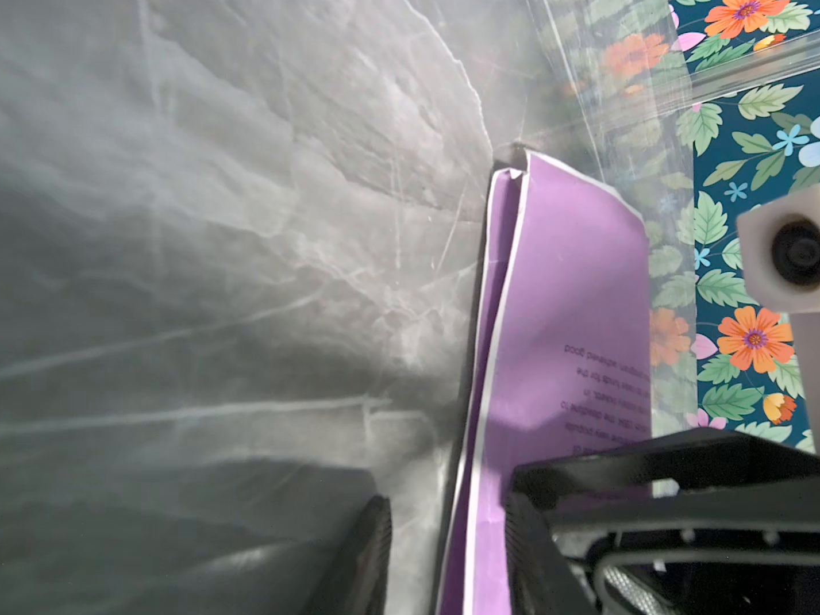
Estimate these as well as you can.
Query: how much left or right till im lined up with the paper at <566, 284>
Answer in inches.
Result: right by 1.7
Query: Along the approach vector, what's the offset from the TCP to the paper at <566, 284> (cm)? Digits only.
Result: 7.4
